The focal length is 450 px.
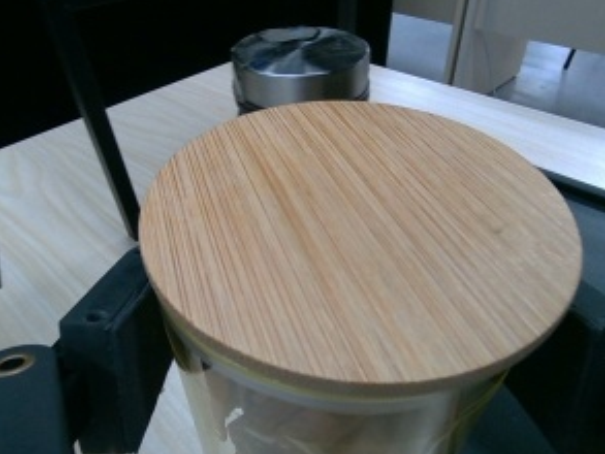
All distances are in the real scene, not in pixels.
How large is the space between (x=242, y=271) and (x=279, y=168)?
0.087ft

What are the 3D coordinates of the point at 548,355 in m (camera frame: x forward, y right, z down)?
(0.077, 0.042, 0.022)

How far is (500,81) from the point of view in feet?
6.772

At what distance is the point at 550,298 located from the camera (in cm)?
6.1

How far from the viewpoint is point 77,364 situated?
0.066 m

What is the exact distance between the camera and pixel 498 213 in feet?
0.244

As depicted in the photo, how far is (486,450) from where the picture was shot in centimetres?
16.7

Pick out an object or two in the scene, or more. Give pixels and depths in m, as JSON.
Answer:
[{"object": "metal lid", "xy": [300, 56], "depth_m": 0.168}]

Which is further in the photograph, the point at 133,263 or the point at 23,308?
the point at 23,308

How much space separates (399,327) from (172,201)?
4.2cm

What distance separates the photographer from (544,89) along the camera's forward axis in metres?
2.018

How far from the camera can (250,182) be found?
0.264 ft

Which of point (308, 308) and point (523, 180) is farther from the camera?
point (523, 180)

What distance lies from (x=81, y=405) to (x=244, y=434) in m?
0.025

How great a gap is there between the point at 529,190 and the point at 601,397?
0.035m

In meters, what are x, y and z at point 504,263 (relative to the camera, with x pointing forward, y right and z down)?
(0.066, 0.029, 0.005)

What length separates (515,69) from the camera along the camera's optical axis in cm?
210.8

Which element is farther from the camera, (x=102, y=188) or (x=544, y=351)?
(x=102, y=188)
